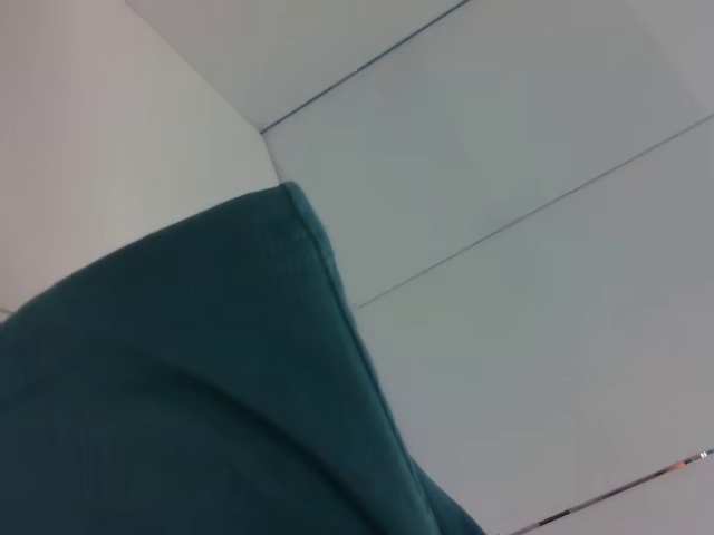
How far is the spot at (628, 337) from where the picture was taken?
90.4 centimetres

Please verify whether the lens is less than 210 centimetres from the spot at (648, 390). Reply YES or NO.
YES

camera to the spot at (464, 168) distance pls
107.1 centimetres

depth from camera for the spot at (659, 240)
92.4 centimetres

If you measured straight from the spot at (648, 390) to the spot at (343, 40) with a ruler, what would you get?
71.0 centimetres

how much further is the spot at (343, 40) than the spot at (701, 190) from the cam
20.9 centimetres

